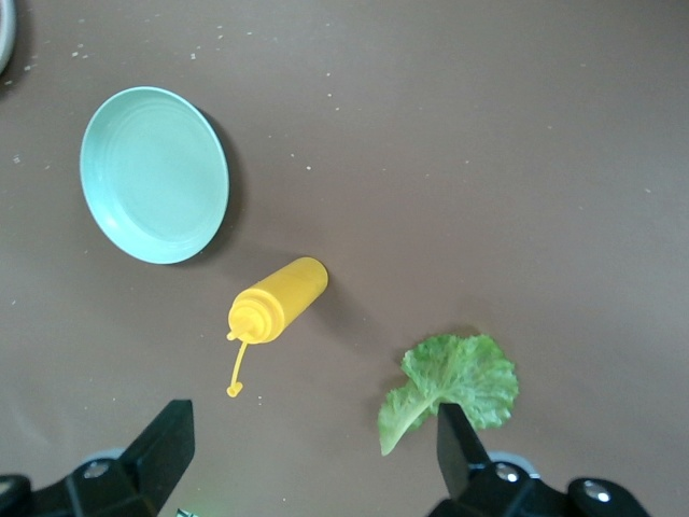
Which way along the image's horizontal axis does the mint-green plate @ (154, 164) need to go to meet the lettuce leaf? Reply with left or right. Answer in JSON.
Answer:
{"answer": "right"}
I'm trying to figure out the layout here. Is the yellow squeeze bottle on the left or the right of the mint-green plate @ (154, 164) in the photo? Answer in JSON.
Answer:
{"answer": "right"}
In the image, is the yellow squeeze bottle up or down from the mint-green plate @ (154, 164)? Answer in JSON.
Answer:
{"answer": "down"}
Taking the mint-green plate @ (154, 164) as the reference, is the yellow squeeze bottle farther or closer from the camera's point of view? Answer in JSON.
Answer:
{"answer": "closer"}
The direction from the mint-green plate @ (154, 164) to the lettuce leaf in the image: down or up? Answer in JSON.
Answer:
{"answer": "down"}
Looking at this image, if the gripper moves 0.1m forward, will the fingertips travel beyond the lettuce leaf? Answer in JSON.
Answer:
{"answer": false}
